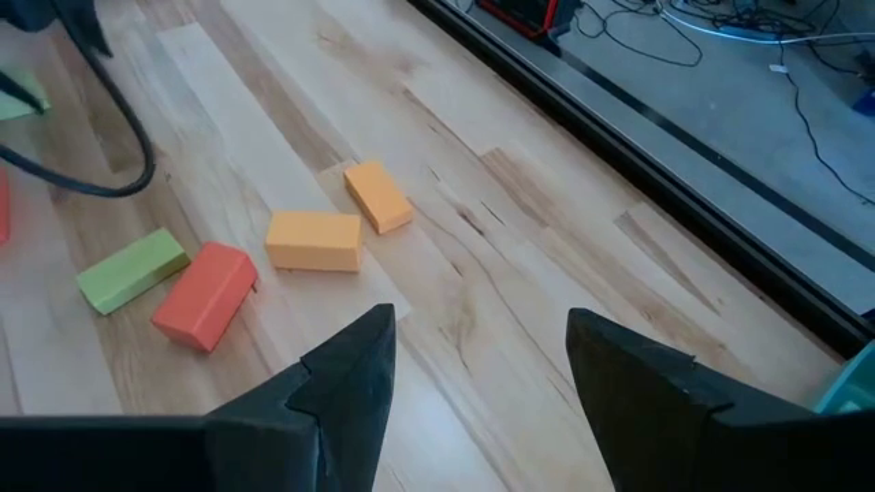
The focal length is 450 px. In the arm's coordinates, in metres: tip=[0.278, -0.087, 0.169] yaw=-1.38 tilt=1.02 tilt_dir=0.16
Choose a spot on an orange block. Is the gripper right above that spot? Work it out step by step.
Orange block: at (193, 316)
Where the gripper would land: (445, 472)
Offset right in the picture ~ -0.150 m
Offset up in the picture ~ 0.073 m
Picture right, in the arm's axes = (cos(yaw), sin(yaw)) = (cos(-1.38), sin(-1.38)) = (0.190, -0.982)
Picture up, in the arm's axes = (-sin(yaw), cos(yaw)) = (0.982, 0.190)
Move = offset right * picture right + offset up * picture up = -0.150 * (0.190, -0.982) + 0.073 * (0.982, 0.190) = (0.043, 0.161) m
Target = tip + move = (0.278, -0.087) + (0.043, 0.161) = (0.321, 0.074) m
Length of the move = sqrt(0.043**2 + 0.161**2) = 0.167 m
Lined up (within 0.02 m)? 0.167 >= 0.02, so no
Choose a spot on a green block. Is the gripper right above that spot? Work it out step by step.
Green block: at (153, 257)
Where the gripper would land: (445, 472)
Offset right in the picture ~ -0.197 m
Offset up in the picture ~ 0.121 m
Picture right, in the arm's axes = (cos(yaw), sin(yaw)) = (cos(-1.38), sin(-1.38)) = (0.190, -0.982)
Picture up, in the arm's axes = (-sin(yaw), cos(yaw)) = (0.982, 0.190)
Move = offset right * picture right + offset up * picture up = -0.197 * (0.190, -0.982) + 0.121 * (0.982, 0.190) = (0.081, 0.216) m
Target = tip + move = (0.278, -0.087) + (0.081, 0.216) = (0.359, 0.129) m
Length of the move = sqrt(0.081**2 + 0.216**2) = 0.231 m
Lined up (within 0.02 m)? 0.231 >= 0.02, so no
